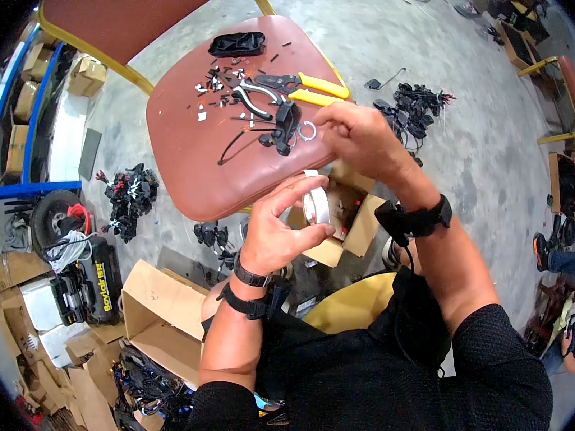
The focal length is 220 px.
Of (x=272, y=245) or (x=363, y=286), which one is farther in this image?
(x=363, y=286)

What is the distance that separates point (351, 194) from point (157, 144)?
24.11 inches

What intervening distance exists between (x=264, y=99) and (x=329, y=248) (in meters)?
0.482

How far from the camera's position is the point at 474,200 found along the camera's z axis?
0.662m

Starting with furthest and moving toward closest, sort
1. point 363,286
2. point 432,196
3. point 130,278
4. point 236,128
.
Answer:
point 130,278
point 363,286
point 236,128
point 432,196

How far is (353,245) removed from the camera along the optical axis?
0.663 m

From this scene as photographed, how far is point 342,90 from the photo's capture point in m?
0.305

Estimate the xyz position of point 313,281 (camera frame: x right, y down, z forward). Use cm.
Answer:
(9.9, 25.0, 81.2)

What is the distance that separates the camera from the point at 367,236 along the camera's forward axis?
0.633 m

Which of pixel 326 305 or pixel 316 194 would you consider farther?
pixel 326 305

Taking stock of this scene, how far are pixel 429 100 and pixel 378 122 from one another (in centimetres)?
69.7

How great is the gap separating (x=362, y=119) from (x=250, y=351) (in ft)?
1.126

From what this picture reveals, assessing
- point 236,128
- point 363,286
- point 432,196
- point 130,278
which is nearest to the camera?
point 432,196

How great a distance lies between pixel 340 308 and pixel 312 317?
0.271 ft

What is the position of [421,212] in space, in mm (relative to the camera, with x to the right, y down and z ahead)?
(168, -4, 240)

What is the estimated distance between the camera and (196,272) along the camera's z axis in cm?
88.9

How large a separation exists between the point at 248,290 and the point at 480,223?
36.15 inches

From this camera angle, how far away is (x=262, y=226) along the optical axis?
0.253 metres

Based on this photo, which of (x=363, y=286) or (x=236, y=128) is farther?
(x=363, y=286)

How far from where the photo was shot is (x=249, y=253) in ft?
0.875

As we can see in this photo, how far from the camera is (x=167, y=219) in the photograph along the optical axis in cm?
89.5

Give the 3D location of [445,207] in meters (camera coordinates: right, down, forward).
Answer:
(0.198, -0.011, 0.226)

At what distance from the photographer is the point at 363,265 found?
2.561ft
